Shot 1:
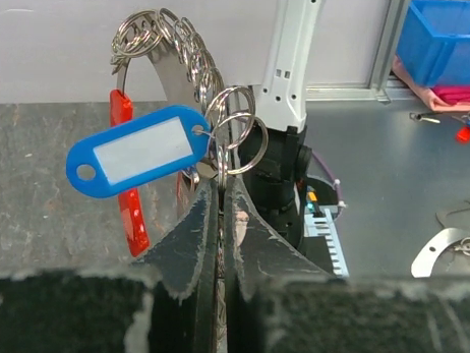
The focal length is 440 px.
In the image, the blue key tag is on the left.
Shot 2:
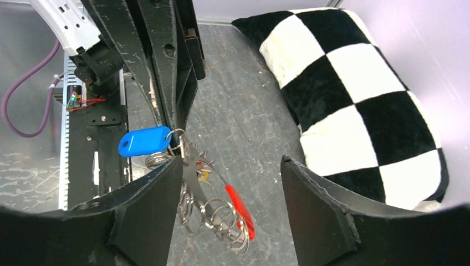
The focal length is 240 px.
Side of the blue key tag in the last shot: left.
